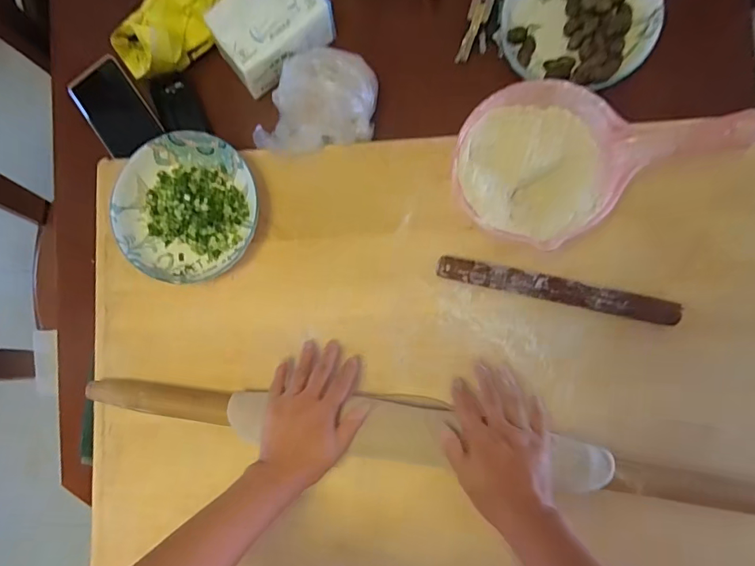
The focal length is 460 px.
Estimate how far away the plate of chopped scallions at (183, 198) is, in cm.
55.1
